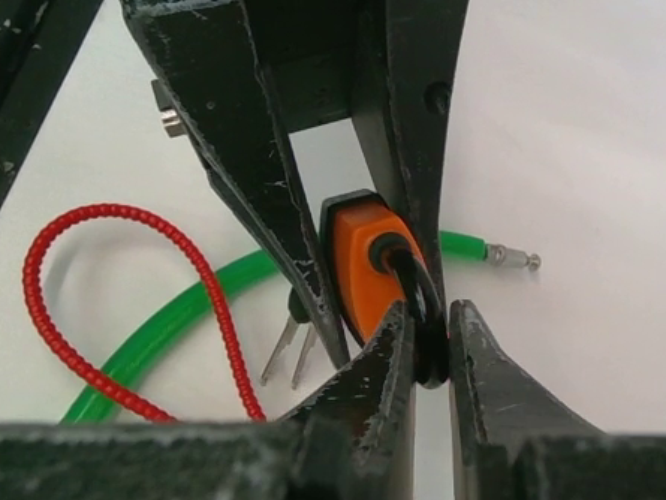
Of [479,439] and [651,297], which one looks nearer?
[479,439]

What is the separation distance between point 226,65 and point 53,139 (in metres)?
0.173

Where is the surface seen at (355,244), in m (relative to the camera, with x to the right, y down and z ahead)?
(0.006, -0.001, 0.162)

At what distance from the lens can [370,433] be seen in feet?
0.255

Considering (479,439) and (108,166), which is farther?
(108,166)

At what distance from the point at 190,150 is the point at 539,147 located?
0.209m

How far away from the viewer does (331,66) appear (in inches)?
7.15

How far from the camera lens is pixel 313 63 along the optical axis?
17.6 centimetres

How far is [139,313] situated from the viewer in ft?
0.851

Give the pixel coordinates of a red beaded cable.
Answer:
[33,274]

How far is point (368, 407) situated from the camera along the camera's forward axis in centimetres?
8.7

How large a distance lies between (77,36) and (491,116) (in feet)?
0.735

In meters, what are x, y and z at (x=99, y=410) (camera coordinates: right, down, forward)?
(-0.077, 0.054, 0.232)

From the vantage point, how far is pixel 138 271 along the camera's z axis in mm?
267

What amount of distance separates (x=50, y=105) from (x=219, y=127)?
0.186 metres

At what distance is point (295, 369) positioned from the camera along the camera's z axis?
0.268m

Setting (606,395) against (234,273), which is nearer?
(234,273)

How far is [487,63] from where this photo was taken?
0.404m
